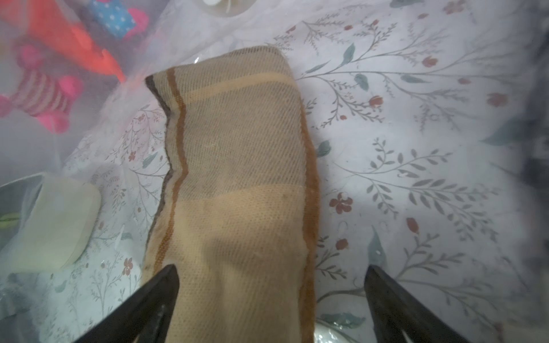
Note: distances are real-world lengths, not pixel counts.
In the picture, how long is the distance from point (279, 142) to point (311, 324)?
0.121m

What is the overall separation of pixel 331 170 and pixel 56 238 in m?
0.350

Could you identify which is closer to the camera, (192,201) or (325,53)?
(192,201)

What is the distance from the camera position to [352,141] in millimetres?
172

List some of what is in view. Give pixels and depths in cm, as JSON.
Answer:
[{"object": "tan scarf", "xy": [238, 148], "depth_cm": 14.8}]

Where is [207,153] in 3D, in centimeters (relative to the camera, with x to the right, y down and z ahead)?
(-5.4, -1.2, 16.2)

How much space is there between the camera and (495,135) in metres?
0.132

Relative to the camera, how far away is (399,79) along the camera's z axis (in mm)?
174

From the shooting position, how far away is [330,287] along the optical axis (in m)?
0.144

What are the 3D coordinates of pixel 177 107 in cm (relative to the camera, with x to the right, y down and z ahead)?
(-8.6, -5.2, 17.5)

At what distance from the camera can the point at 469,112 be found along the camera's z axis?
143 millimetres

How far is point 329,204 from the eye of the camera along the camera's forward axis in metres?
0.163

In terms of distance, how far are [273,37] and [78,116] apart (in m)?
0.444

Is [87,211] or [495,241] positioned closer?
[495,241]

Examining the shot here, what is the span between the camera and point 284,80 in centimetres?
16.0

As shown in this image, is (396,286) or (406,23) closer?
(396,286)

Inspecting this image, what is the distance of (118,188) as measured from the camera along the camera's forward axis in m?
0.304

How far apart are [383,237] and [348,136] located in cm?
8.3
